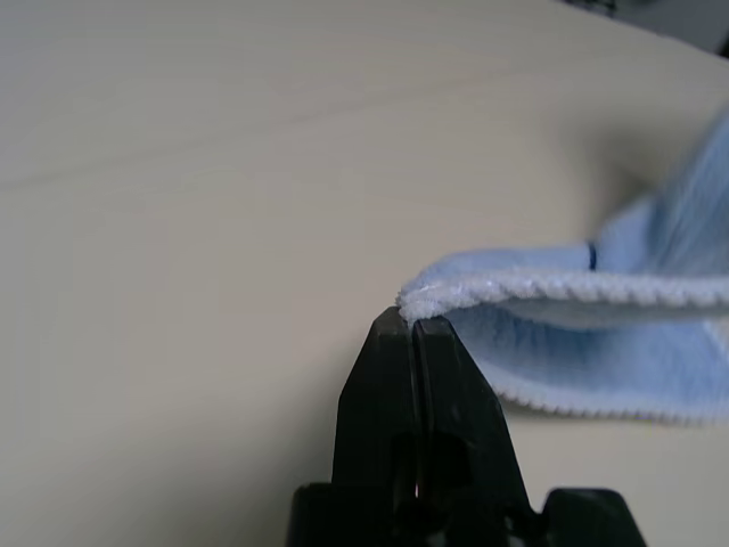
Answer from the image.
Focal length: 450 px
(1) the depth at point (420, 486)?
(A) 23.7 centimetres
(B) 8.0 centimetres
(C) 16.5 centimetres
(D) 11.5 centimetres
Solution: (B)
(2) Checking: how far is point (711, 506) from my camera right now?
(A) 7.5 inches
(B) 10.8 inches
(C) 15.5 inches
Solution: (A)
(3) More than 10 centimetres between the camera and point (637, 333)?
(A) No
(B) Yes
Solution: (B)
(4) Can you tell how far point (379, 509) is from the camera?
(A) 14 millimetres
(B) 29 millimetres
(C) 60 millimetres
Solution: (C)
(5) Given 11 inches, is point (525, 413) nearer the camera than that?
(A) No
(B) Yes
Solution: (B)
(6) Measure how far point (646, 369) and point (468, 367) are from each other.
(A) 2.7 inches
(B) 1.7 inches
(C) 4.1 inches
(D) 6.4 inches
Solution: (D)
